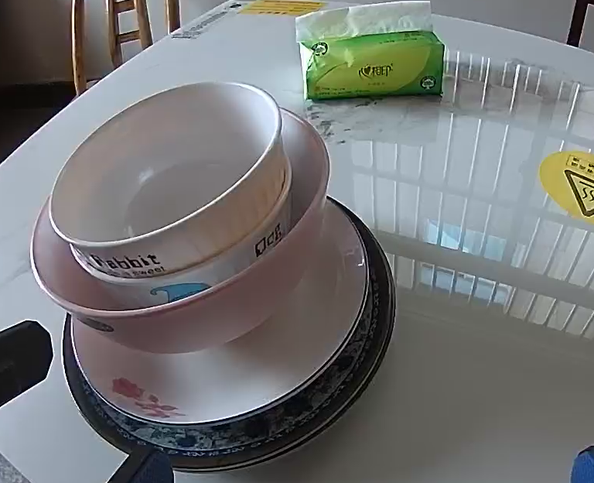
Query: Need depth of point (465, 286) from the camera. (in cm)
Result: Depth: 28.3 cm.
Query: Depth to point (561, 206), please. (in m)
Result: Around 0.324 m.
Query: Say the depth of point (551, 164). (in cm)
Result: 36.1 cm.
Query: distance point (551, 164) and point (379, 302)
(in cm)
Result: Around 22.7 cm, point to point.
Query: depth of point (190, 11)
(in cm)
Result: About 145.5 cm from the camera.
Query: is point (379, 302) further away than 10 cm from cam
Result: yes
